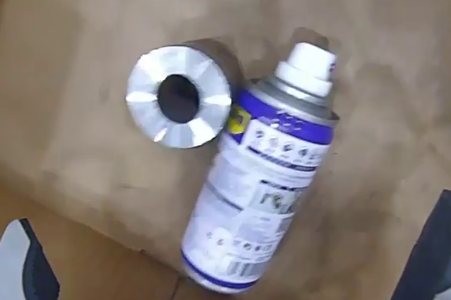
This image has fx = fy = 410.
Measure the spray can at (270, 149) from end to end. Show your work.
True size: about 12.4 cm
Edges: (209, 288), (316, 46)
Size in pixels = sqrt((316 - 209)^2 + (288 - 46)^2) = 265 px
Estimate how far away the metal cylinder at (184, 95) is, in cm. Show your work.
True size: about 4.4 cm
Edges: (175, 45), (194, 146)
Size in pixels = sqrt((194 - 175)^2 + (146 - 45)^2) = 103 px
Depth = focal length * true size / size in pixels = 410 * 4.4 / 103 = 17.5 cm
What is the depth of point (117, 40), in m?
0.202
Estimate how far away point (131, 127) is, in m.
0.220
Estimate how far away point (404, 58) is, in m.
0.188
